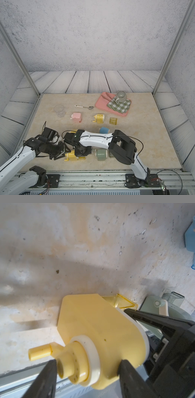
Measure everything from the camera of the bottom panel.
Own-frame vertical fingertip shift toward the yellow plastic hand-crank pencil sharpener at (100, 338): up
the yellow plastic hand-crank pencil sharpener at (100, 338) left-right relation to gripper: right
